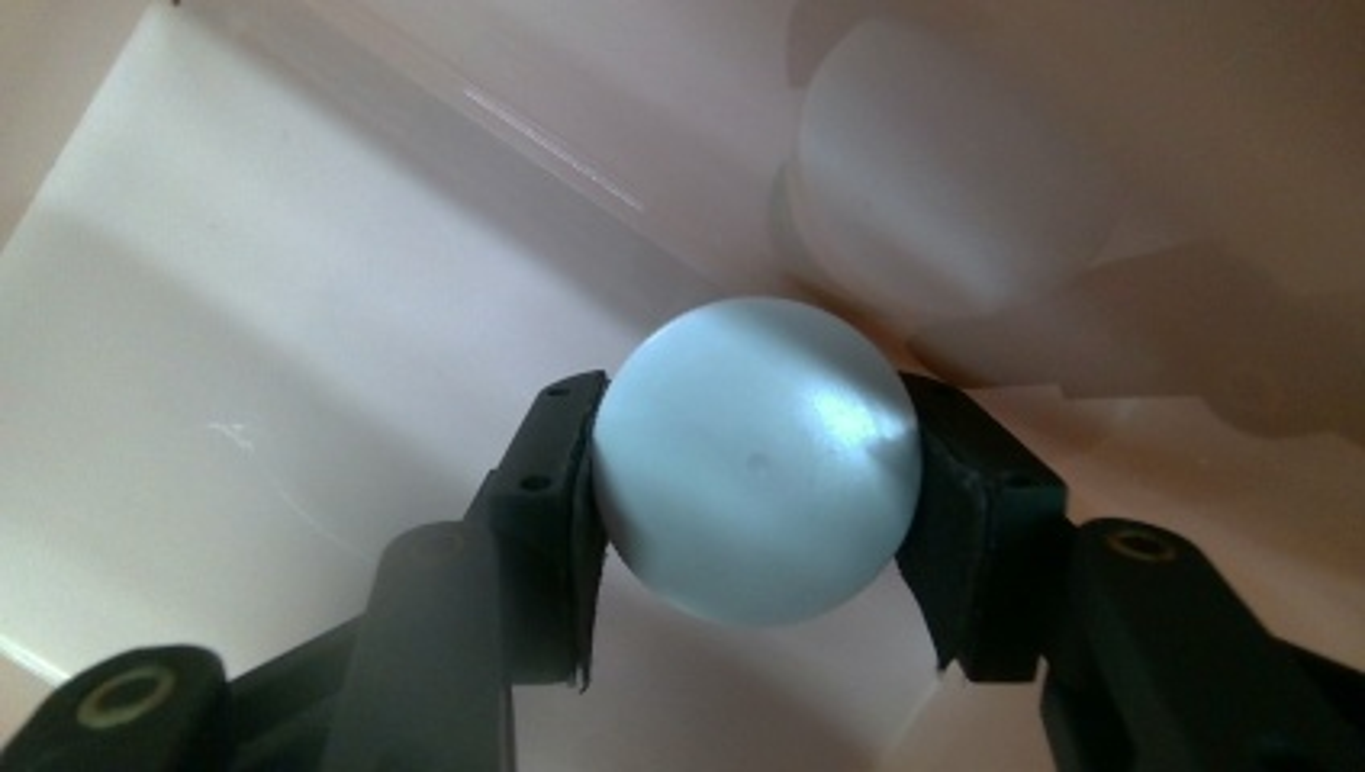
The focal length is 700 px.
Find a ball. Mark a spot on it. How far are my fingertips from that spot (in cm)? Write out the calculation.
Where the fingertips would meet: pixel (737, 425), depth ~ 11.2 cm
Ball: pixel (754, 432), depth ~ 8.3 cm
Forward = object depth - fingertip depth = 8.3 - 11.2 = -2.9 cm
Right of the fingertips ~ 0.0 cm
Down from the fingertips ~ -0.1 cm
Distance = sqrt(forward**2 + right**2 + down**2) = sqrt((-2.9)**2 + 0.0**2 + (-0.1)**2) = 2.9 cm
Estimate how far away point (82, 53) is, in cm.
13.6
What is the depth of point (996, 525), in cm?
7.2
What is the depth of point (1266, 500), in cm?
14.4
